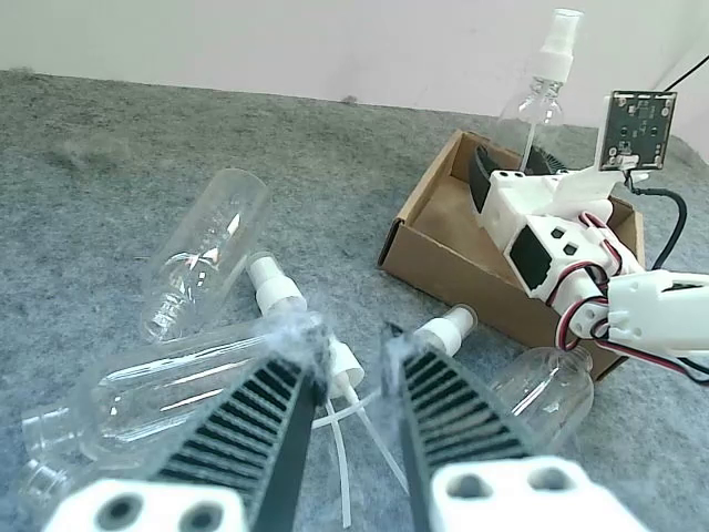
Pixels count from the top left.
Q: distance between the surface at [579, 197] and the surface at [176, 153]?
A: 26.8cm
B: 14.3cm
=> A
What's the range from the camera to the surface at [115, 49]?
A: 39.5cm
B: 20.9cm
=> A
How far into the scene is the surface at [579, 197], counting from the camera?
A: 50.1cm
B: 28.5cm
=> B
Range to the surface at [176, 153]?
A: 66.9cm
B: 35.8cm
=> B
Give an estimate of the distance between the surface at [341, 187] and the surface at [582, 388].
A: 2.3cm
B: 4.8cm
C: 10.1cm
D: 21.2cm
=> D
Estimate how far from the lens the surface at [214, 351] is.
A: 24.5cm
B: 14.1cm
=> A
